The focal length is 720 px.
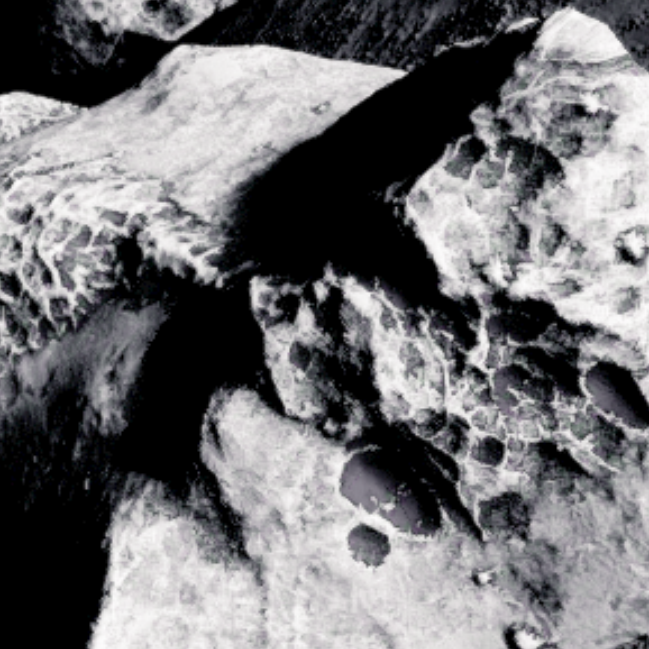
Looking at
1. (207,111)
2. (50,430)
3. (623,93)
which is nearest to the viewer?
(623,93)

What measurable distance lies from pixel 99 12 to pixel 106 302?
11.9m

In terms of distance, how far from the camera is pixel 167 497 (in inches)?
110

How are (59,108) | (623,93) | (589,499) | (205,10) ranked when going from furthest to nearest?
(205,10)
(59,108)
(589,499)
(623,93)

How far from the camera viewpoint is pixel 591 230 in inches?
79.8

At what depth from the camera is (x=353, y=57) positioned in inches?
340

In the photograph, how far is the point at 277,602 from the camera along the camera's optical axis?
107 inches

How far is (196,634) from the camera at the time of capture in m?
2.74

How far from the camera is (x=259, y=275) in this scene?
9.07ft

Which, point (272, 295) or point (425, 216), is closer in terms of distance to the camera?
point (425, 216)

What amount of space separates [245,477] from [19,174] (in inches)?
102

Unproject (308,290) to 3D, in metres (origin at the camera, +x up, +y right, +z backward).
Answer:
(0.12, -0.06, -2.40)

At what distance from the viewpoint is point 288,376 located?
243 cm

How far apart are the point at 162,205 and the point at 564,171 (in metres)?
2.14

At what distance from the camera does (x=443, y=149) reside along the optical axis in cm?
228

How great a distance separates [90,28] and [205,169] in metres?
11.6

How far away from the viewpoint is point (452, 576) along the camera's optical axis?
105 inches

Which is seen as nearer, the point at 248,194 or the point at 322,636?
the point at 322,636

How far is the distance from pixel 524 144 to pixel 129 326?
1929 millimetres

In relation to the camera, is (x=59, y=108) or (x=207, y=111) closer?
(x=207, y=111)

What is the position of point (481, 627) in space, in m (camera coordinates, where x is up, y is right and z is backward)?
(-1.00, 0.51, -2.69)

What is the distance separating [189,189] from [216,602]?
1.95m

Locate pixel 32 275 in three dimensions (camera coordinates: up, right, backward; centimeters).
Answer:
(26, -149, -353)
